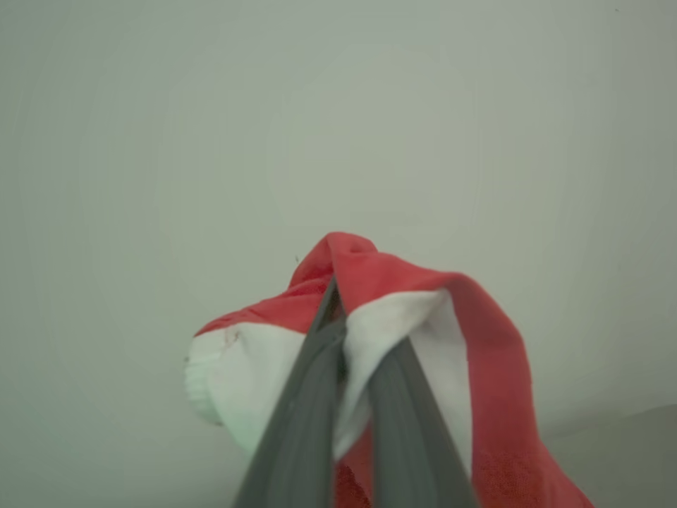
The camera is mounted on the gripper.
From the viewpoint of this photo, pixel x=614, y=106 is 0.536 m away.
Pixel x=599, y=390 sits 0.605 m from the camera.
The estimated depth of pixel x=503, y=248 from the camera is 0.531 m.
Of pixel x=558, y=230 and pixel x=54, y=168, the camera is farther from pixel x=558, y=230.
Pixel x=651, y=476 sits 0.402 m from the camera.
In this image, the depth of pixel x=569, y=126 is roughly 0.530 m.
